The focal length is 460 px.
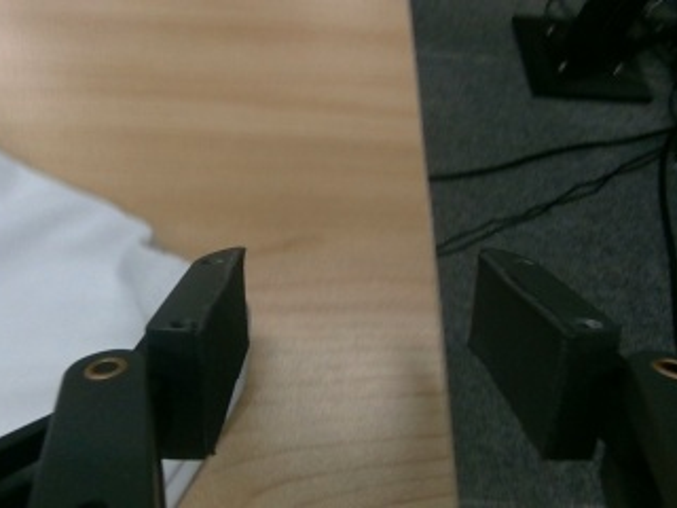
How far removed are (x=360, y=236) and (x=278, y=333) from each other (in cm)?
4.0

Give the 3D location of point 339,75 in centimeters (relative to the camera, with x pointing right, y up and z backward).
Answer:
(0.0, 6.9, -17.8)

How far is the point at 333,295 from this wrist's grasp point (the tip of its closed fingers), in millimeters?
23

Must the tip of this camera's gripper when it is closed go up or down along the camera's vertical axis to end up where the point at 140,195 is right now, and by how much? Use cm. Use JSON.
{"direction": "up", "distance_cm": 2.5}

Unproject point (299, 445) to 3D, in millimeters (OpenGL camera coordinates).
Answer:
(-10, -48, -114)

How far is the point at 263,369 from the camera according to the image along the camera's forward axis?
0.123 m

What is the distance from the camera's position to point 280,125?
0.164m

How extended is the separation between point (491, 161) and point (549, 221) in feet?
0.575

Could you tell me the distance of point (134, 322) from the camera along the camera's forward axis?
0.412 feet

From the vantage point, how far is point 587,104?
1119 millimetres

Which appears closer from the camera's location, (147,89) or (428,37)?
(147,89)

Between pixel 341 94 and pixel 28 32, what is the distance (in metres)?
0.129

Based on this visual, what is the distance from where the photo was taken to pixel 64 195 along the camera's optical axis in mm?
144

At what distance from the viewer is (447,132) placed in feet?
3.426

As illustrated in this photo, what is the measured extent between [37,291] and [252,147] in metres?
0.080

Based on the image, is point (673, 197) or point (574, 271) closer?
point (574, 271)

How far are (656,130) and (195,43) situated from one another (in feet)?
4.045

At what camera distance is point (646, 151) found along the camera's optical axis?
1059 millimetres

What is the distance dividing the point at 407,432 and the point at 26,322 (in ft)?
0.352

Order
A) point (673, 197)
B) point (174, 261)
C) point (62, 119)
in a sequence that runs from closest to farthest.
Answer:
point (174, 261)
point (62, 119)
point (673, 197)

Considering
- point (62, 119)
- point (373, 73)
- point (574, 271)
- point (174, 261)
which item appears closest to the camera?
point (174, 261)

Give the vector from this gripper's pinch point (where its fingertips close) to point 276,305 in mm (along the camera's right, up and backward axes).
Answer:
(-23, -8, -19)

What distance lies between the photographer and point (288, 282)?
0.135 m

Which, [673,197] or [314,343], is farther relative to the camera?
[673,197]

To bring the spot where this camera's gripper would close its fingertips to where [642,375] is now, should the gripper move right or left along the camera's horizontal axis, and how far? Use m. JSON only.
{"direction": "right", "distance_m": 0.036}

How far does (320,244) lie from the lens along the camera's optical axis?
0.142 meters

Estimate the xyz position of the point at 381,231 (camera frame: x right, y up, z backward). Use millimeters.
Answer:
(13, 7, -146)
